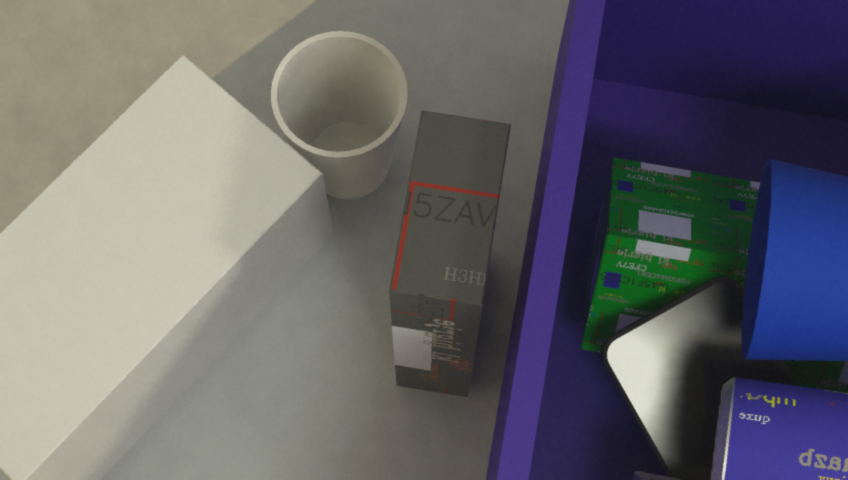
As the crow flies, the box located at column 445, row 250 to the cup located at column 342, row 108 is 0.225 m.
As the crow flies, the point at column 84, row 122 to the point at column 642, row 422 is 1.097 m.
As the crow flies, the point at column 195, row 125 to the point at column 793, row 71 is 0.314 m.
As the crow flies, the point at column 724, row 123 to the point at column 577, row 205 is 0.097 m.
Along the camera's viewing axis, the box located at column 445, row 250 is 0.595 m out.
